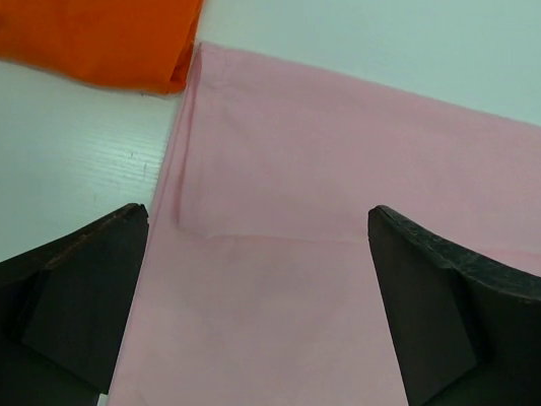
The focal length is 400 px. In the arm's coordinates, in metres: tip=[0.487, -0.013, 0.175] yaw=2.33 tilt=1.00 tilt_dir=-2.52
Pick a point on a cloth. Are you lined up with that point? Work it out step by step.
Cloth: at (258, 310)
Spot straight below the gripper: (223, 209)
Gap right in the picture ≈ 0.027 m
Gap up in the picture ≈ -0.078 m
Picture right, in the arm's axes = (cos(yaw), sin(yaw)) = (cos(2.33), sin(2.33)) = (-0.688, 0.725)
Picture up, in the arm's axes = (-sin(yaw), cos(yaw)) = (-0.725, -0.688)
Move = gap right × picture right + gap up × picture up = 0.027 × (-0.688, 0.725) + (-0.078) × (-0.725, -0.688) = (0.038, 0.073) m
New position = tip + move = (0.487, -0.013) + (0.038, 0.073) = (0.525, 0.060) m
Length of the move = √(0.038² + 0.073²) = 0.082 m
Lined up (within 0.02 m)? 0.082 ≥ 0.02, so no
